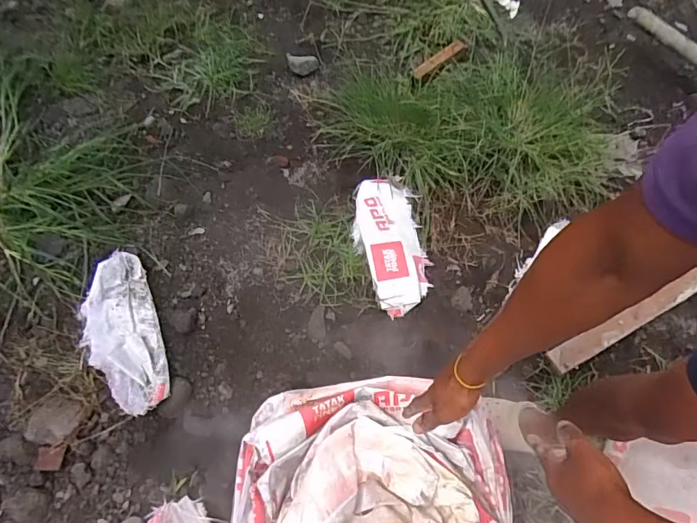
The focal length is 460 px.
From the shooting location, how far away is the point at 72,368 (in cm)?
105.2

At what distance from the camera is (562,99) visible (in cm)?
135.8

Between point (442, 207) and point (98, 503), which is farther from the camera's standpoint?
point (442, 207)

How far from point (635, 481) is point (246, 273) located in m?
0.988

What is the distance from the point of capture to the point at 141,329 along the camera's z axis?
42.74 inches

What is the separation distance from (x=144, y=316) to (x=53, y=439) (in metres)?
0.310

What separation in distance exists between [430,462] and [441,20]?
140.7 cm

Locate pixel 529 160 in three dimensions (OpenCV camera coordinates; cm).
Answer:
(50.2, -27.9, 126.4)

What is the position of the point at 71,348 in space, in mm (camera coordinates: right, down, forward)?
(-658, 206, 1083)

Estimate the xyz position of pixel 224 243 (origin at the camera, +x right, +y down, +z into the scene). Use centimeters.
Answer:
(-33.3, -4.9, 122.4)

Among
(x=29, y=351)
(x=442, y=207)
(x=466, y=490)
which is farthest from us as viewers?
(x=442, y=207)

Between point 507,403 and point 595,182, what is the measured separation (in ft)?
2.184

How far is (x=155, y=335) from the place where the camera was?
1.081 metres

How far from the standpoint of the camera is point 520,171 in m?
1.255

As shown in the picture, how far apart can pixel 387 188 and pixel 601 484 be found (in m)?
0.940

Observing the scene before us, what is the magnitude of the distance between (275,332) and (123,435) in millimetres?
396

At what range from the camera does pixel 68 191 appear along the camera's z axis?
1159mm

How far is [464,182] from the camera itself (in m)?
1.270

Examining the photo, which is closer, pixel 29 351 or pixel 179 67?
pixel 29 351

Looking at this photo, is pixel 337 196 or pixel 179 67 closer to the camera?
pixel 337 196

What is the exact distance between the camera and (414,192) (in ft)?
4.135

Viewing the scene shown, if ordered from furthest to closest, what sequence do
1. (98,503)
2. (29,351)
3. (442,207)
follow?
(442,207) > (29,351) > (98,503)

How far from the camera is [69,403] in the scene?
3.276 feet
